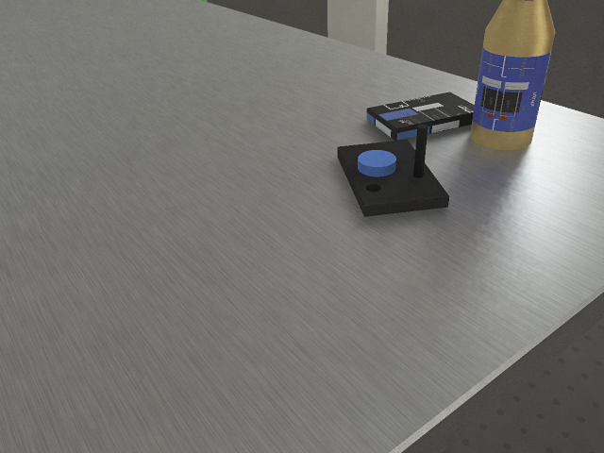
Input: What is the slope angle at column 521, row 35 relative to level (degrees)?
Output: 68
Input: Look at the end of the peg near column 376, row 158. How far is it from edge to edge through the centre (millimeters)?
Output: 26
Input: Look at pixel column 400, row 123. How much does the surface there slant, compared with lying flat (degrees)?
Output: 2
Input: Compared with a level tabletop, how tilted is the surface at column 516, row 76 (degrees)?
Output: 90
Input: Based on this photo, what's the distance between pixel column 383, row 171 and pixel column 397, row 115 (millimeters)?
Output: 102
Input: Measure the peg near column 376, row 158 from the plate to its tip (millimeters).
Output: 7
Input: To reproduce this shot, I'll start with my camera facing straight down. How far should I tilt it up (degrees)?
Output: 56
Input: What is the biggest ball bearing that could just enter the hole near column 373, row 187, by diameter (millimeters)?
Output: 10
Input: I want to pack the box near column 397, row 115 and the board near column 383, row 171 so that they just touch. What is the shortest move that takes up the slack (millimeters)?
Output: 16
